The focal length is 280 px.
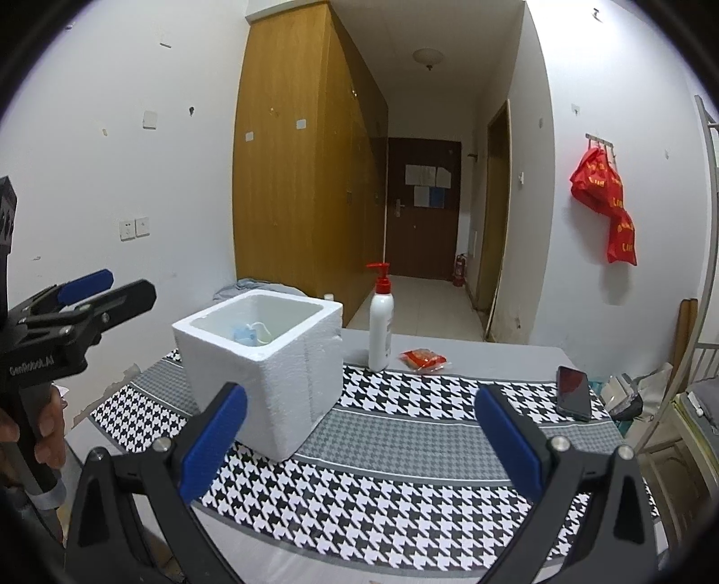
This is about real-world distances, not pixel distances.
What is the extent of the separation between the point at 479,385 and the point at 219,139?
5.787 feet

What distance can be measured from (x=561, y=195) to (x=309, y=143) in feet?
4.468

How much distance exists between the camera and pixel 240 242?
164.5 centimetres

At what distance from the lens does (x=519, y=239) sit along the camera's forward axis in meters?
1.586

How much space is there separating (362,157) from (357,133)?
292 mm

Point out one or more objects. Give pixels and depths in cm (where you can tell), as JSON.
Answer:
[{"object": "phone", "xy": [574, 392], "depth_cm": 38.9}, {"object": "table", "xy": [449, 355]}, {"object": "pump bottle", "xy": [380, 326], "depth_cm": 47.7}, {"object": "small packet", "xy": [423, 360], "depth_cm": 50.8}, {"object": "patterned cloth", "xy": [404, 449], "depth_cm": 33.0}]

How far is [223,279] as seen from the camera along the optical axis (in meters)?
1.601

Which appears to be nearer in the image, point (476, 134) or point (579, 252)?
point (579, 252)

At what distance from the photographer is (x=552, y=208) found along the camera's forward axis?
1.064 m

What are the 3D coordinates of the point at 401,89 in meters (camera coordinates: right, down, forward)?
(0.524, -2.709, 2.626)

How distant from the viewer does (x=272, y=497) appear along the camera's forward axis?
250 millimetres

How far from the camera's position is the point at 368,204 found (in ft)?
9.017

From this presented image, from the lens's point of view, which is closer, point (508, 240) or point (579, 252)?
point (579, 252)

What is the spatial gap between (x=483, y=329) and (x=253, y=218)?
2.157 meters

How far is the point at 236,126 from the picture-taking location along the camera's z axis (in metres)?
1.364

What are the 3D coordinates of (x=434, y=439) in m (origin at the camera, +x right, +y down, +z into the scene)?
(0.105, 0.188, 0.347)

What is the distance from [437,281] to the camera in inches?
152.74

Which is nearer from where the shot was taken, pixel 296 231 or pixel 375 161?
pixel 296 231
